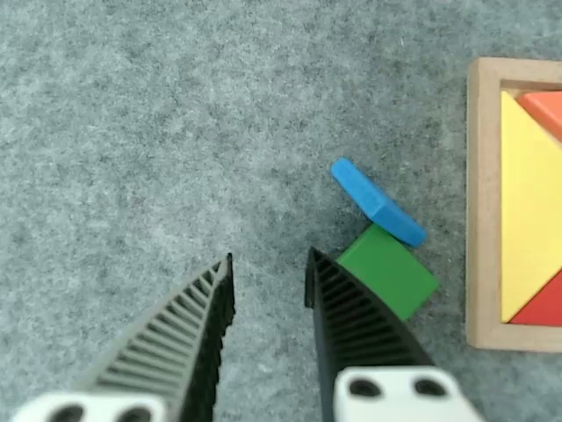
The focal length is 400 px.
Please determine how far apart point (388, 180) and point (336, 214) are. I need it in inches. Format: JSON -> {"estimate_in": 1.1}
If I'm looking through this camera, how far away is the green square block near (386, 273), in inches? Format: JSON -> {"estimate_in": 6.2}
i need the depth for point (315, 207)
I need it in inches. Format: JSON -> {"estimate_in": 6.7}
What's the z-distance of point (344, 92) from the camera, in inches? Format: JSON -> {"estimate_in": 6.9}
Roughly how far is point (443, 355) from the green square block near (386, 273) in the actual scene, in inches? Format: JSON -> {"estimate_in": 1.7}
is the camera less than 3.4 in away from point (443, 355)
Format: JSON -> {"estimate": false}
